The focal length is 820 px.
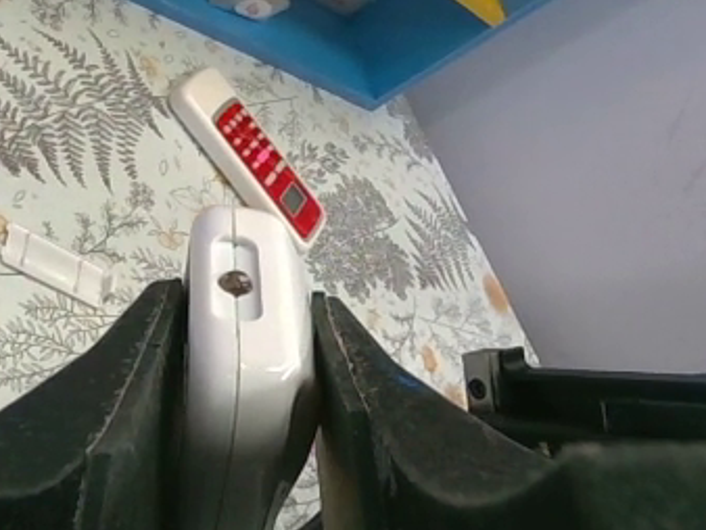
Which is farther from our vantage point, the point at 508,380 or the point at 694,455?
the point at 508,380

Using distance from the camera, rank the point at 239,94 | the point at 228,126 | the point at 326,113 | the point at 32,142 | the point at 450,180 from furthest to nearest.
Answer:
the point at 450,180 → the point at 326,113 → the point at 239,94 → the point at 228,126 → the point at 32,142

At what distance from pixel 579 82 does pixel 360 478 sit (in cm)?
75.4

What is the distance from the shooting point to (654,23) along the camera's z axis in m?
0.75

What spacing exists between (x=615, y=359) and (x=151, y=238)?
532 mm

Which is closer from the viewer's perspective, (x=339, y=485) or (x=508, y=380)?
(x=339, y=485)

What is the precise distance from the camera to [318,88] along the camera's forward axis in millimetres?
668

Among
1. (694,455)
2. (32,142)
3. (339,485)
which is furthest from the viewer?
(32,142)

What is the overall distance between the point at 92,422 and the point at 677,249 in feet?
2.49

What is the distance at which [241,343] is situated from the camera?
0.11m

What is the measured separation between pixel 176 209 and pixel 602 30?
1.594ft

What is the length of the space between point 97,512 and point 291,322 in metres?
0.05

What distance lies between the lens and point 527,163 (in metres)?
0.82

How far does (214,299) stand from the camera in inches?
4.63

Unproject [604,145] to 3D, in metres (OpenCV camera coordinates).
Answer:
(0.232, -0.113, 0.786)

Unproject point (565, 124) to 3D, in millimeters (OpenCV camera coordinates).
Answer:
(200, -135, 799)

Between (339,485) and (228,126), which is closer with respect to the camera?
(339,485)

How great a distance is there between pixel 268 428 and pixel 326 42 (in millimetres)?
617

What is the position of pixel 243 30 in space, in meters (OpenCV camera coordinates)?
(-0.080, -0.172, 0.585)

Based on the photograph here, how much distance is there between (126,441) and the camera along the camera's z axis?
8.3 centimetres

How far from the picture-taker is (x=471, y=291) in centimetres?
74.6

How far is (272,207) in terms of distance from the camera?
1.683 feet

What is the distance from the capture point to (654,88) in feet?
2.48
